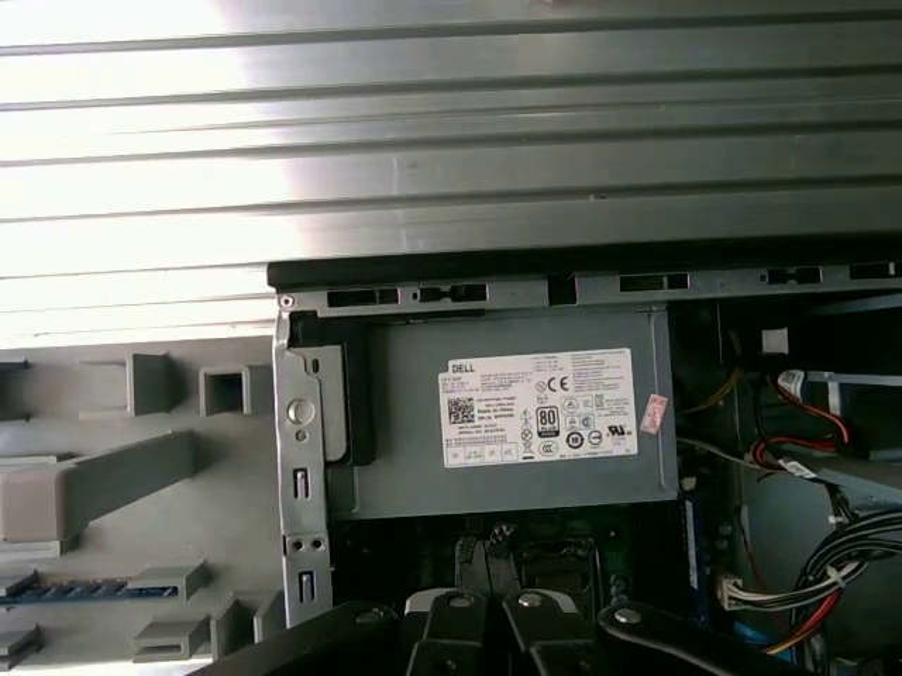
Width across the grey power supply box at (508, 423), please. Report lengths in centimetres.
7.8
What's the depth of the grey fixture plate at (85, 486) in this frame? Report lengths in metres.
0.246
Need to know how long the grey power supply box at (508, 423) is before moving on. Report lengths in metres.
0.119
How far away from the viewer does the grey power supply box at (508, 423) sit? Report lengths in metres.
0.221
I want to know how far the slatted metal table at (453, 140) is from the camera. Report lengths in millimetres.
383
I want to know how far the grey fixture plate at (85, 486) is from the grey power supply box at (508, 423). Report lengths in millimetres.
190
